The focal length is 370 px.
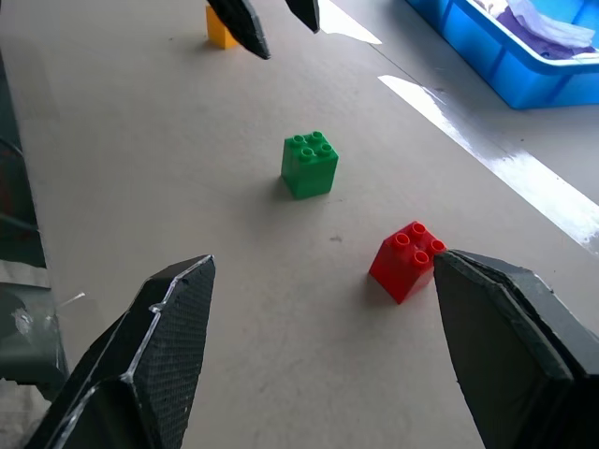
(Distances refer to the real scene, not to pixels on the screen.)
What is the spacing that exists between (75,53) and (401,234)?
1.188ft

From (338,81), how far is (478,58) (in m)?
0.17

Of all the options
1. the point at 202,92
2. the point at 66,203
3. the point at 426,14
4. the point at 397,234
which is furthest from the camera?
the point at 426,14

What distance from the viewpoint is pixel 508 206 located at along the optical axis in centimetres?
28.9

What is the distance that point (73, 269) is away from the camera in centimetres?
22.0

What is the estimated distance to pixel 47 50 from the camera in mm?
360

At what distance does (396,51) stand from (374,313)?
1.115 feet

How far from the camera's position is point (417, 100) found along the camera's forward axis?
37.3 centimetres

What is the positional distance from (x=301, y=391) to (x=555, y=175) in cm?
28.9

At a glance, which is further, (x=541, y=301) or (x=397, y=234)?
(x=397, y=234)

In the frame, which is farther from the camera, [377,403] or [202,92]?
[202,92]

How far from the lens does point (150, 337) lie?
63 mm

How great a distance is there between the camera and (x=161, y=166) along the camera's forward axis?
279 millimetres

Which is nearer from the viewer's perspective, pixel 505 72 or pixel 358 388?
pixel 358 388

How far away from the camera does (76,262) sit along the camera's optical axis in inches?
8.78

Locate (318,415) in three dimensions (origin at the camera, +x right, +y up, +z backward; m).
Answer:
(0.012, -0.096, -0.184)

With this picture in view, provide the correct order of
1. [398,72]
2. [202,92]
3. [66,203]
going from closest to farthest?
[66,203], [202,92], [398,72]

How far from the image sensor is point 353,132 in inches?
12.95

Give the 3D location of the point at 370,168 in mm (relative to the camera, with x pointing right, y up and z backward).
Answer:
(61, 46, -301)

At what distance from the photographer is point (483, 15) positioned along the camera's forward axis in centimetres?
38.1

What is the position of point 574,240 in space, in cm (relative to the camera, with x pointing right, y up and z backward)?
(20.9, -1.1, -27.2)

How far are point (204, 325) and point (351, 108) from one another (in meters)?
0.30

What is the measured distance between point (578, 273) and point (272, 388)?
0.736 ft
